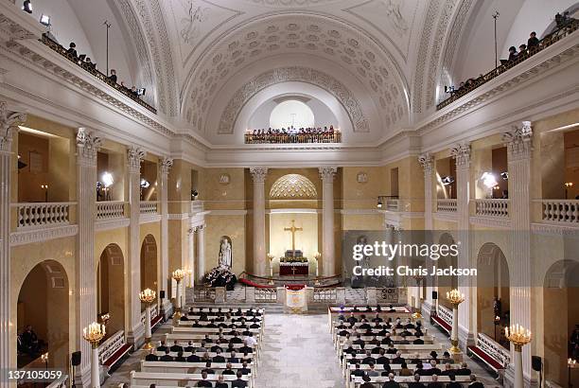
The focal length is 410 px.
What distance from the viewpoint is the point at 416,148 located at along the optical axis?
19234 millimetres

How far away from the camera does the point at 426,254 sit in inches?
752

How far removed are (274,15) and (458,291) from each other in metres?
13.9

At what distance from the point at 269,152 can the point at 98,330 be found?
53.6 feet

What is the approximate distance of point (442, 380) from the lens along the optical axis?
10.7 meters

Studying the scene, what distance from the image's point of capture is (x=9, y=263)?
8.74 m

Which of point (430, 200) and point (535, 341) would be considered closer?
point (535, 341)

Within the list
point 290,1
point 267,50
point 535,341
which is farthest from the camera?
point 267,50

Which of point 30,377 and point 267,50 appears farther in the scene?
point 267,50

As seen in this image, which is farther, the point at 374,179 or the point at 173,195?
the point at 374,179

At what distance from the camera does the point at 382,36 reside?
727 inches

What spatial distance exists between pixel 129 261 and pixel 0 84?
27.3ft

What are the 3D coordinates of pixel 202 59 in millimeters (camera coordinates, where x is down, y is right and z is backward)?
(-6325, -4061, -19281)

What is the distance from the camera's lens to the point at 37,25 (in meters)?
7.61

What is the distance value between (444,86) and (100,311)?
707 inches

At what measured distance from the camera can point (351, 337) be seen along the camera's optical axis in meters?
14.6

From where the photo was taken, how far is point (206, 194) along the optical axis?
25.6m

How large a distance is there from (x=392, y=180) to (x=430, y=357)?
1250 centimetres

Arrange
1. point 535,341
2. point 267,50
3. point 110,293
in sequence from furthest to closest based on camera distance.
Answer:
point 267,50 > point 110,293 > point 535,341

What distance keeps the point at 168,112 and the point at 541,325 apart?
53.6 ft

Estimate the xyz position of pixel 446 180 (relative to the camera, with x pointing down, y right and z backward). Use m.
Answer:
(-0.59, 6.68, -17.53)

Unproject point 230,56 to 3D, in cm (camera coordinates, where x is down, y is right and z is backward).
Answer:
(-719, -309, -2147)

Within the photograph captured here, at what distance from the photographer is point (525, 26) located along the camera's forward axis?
47.5ft
